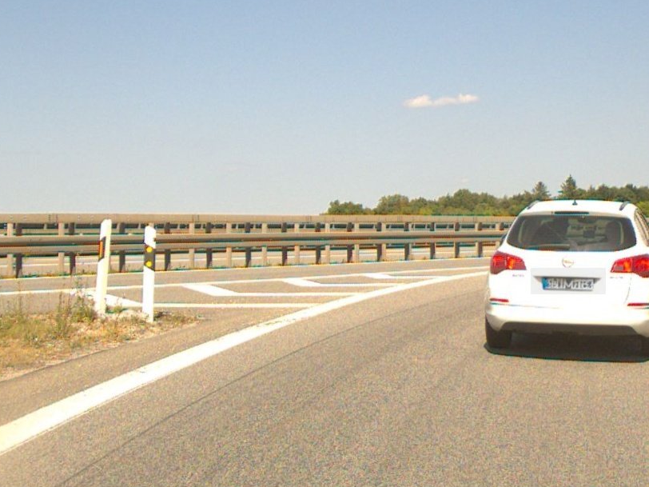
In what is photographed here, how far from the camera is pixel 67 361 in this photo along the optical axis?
11378 mm

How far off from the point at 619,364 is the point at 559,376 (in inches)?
29.2

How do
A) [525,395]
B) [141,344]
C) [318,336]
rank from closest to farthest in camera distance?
1. [525,395]
2. [141,344]
3. [318,336]

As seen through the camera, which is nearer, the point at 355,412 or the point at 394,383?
the point at 355,412

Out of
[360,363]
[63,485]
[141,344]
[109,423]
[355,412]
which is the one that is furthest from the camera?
[141,344]

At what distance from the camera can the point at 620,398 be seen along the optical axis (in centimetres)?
989

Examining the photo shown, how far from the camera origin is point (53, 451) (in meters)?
7.63

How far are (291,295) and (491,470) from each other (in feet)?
39.8

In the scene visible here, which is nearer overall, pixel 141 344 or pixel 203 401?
pixel 203 401

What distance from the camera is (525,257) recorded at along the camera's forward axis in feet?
38.8

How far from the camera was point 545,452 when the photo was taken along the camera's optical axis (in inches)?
314

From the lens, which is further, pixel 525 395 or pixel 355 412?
pixel 525 395

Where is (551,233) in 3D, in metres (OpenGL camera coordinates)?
(2.08, 0.08, -11.75)

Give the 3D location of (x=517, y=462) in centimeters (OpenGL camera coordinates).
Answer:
(112, -121, -748)

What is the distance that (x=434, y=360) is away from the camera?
470 inches

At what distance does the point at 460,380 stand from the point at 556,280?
136 centimetres

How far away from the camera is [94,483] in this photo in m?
6.75

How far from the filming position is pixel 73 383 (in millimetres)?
10150

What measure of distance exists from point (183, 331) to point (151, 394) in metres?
4.51

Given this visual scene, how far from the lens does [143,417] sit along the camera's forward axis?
28.5 feet

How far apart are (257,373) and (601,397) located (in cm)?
283

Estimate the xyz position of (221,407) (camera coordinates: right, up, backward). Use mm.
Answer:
(-719, -1096, -9145)

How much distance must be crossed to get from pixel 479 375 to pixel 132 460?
441cm
